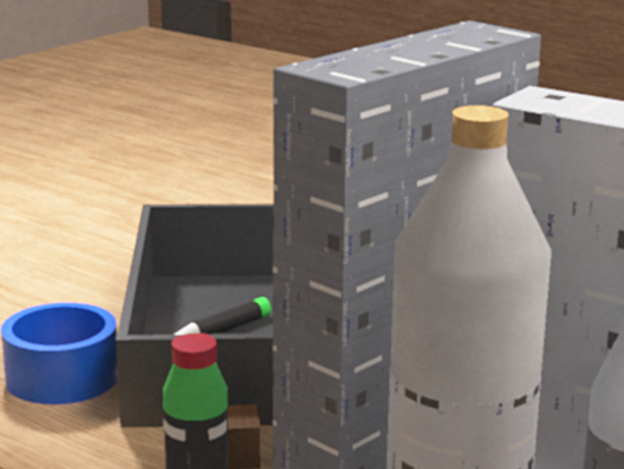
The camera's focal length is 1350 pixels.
1. How far is the marker at [229, 318] from me, looking through this camera, in meters? Tell me briefly.
That's 1.186 meters.
2. Quick one: depth of the bottle at [195, 426], in meters? Tell me briefly.
Approximately 0.908 meters.
3. Not the pixel distance, the real one: how far is the marker at [229, 318] from the bottle at [195, 426], in meters? Tell me briefly.
I get 0.284 meters.
4. Less than 1 meter between the lens and the point at [262, 269]?
No
5. I'd like the distance from the camera to the point at [441, 269]. Measure in meters. Tell me briefly.
It's about 0.731 meters away.
